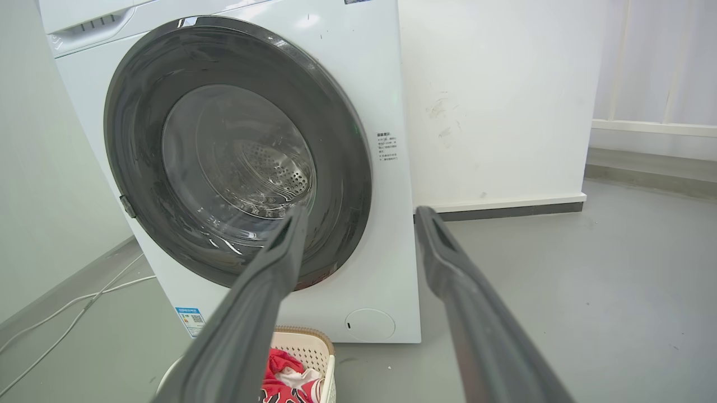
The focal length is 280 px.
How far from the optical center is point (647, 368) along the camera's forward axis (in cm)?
51.6

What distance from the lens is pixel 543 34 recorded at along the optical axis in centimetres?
83.5

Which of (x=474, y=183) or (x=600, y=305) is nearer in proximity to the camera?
(x=600, y=305)

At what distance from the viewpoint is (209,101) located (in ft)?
1.523

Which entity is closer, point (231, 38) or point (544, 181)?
point (231, 38)

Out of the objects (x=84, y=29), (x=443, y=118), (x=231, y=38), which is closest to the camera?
(x=231, y=38)

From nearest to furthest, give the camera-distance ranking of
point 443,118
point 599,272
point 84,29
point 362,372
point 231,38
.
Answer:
1. point 231,38
2. point 84,29
3. point 362,372
4. point 599,272
5. point 443,118

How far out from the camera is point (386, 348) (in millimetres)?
667

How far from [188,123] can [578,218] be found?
127.2 centimetres

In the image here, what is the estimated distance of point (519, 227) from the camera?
103.4 cm

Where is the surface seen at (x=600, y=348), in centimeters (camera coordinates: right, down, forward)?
(53.3, 33.1, 57.6)

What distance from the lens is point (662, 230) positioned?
869mm

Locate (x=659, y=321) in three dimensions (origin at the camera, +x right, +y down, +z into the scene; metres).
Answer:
(0.705, 0.289, 0.601)

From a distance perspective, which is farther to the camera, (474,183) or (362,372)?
(474,183)

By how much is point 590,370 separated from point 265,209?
0.753 metres

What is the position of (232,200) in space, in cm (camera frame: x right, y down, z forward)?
(-26.3, 0.5, 58.7)

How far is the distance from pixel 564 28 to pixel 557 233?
66.4 centimetres

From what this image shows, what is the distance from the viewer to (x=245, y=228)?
591mm

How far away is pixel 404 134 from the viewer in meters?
0.432

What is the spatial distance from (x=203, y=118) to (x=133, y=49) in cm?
13.4

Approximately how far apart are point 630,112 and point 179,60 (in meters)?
1.696

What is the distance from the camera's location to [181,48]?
0.391m

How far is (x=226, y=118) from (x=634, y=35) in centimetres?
156.4
